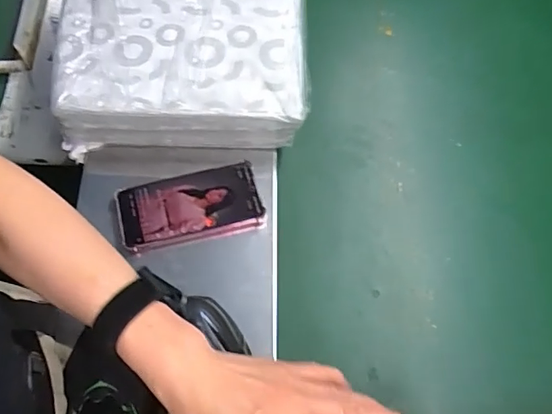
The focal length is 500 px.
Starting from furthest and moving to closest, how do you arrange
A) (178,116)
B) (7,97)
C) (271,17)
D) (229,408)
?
(7,97) → (271,17) → (178,116) → (229,408)

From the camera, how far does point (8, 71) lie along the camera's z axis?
2.374 ft

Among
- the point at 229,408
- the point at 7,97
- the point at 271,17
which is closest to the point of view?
the point at 229,408

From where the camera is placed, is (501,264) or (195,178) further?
(501,264)

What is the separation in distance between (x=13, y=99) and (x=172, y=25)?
0.953ft

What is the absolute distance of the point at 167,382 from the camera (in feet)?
1.02

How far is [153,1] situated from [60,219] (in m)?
0.41

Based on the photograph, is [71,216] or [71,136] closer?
[71,216]

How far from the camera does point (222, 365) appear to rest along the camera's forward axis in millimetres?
332

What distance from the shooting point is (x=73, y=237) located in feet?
1.06

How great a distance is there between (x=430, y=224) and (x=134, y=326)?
18.03 inches

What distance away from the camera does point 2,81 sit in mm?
727

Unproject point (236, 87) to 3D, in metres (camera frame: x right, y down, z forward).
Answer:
(-0.048, -0.137, 0.572)

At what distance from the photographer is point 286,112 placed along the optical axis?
1.844 feet

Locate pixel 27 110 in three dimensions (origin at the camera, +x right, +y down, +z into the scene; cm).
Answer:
(-37.7, -14.7, 70.1)

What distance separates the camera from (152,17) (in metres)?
0.61

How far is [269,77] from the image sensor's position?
581 mm

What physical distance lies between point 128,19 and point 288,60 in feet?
0.68

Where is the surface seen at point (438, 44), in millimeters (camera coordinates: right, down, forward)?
(209, -217, 712)

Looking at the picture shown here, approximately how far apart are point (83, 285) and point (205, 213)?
250 millimetres

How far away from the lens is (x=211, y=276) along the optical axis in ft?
1.76

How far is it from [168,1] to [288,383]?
0.50 metres

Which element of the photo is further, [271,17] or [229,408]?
[271,17]
